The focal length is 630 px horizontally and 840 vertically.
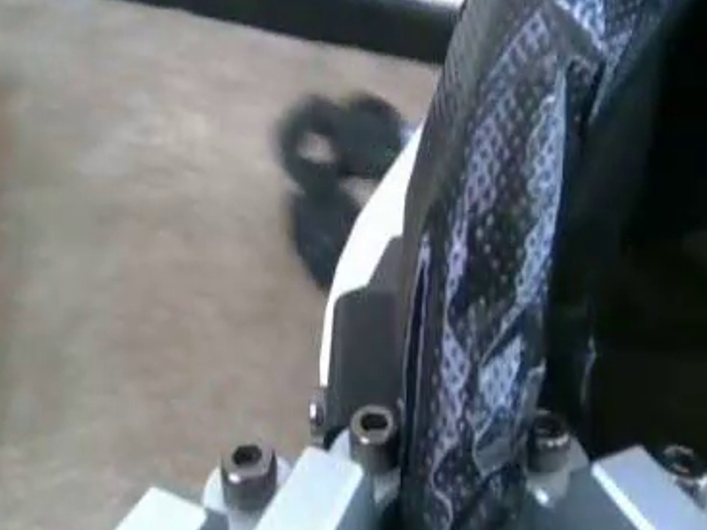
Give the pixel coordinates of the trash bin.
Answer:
[366,245]

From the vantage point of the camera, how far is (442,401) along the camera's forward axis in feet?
0.283

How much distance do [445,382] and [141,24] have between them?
17.48 inches

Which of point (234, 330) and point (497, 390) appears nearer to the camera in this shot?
point (497, 390)

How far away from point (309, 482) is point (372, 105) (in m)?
0.450

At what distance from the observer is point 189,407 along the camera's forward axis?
1.320 ft

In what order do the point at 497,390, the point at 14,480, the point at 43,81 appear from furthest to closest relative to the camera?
the point at 43,81
the point at 14,480
the point at 497,390

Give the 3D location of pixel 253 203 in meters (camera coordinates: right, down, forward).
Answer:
(-0.073, -0.034, 0.458)

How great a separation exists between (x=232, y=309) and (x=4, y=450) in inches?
5.87

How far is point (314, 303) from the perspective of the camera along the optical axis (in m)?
0.449

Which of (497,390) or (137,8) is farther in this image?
(137,8)

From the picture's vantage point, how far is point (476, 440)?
8.6cm

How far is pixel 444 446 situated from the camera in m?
0.087

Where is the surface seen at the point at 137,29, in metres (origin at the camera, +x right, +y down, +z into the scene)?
(-0.160, -0.131, 0.466)

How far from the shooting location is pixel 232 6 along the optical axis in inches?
18.83

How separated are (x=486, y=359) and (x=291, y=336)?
0.357 metres

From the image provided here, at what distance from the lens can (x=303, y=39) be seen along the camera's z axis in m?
0.510

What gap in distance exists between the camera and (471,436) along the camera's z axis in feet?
0.282
